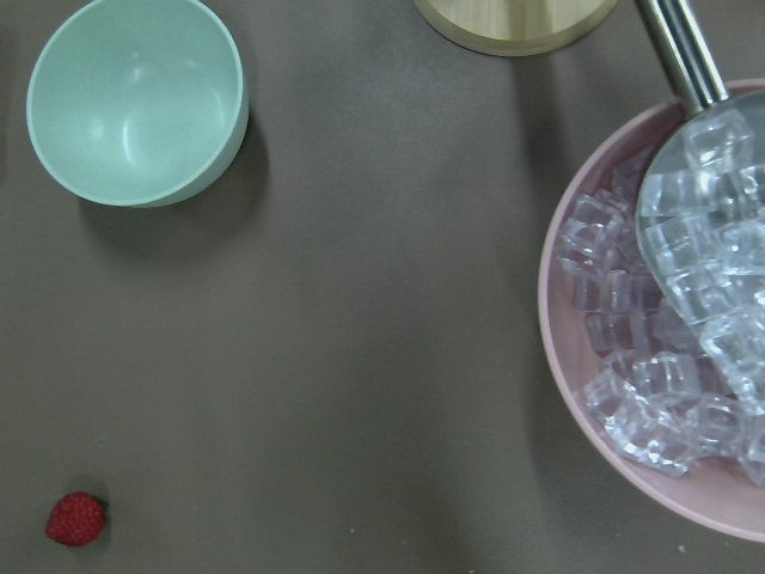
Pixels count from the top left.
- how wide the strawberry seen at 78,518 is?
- approx. 1.2 in
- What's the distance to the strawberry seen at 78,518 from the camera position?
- approx. 13.0 in
